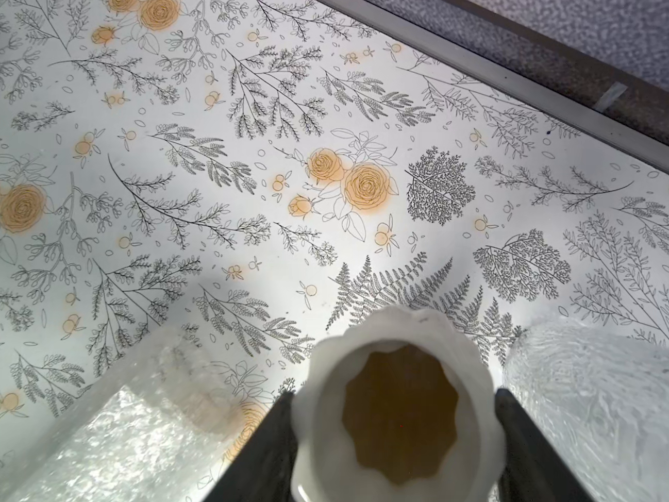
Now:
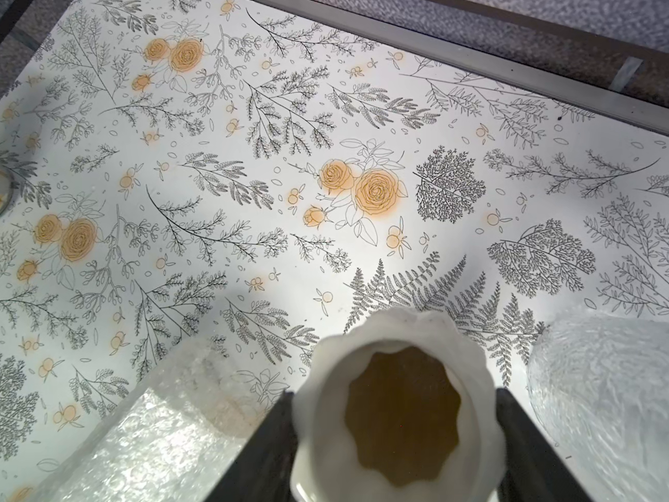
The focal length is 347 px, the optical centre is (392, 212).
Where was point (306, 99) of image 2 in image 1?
[296, 80]
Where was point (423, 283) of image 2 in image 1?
[409, 282]
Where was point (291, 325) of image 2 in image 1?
[271, 317]
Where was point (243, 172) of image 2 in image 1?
[223, 151]
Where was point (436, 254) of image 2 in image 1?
[424, 254]
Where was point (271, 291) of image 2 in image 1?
[251, 281]
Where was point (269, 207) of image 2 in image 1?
[251, 192]
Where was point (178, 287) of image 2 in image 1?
[145, 270]
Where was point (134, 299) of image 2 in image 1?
[91, 279]
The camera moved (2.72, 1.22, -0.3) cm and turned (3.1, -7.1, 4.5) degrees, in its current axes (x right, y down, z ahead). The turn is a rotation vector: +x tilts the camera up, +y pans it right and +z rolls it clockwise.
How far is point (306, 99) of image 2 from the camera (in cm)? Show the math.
Match in image 1: (296, 80)
Lens distortion: small, but non-square pixels can throw off triangulation
Depth ≈ 33.3 cm
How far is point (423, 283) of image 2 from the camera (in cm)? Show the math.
Match in image 1: (409, 282)
Lens distortion: small
With the camera's turn undone = (409, 282) rotated by (-3.1, 7.1, -4.5) degrees = (459, 300)
Disparity in x = 459 - 423 = 36 px
Pixels from centre = 459 - 392 = 67 px
Depth = (focal length * move right - pixels from centre * move ahead) / disparity = (347 * 2.72 - 67 * (-0.3)) / 36 = (943.84 - (-20.1)) / 36 = 963.94 / 36 = 26.8 cm
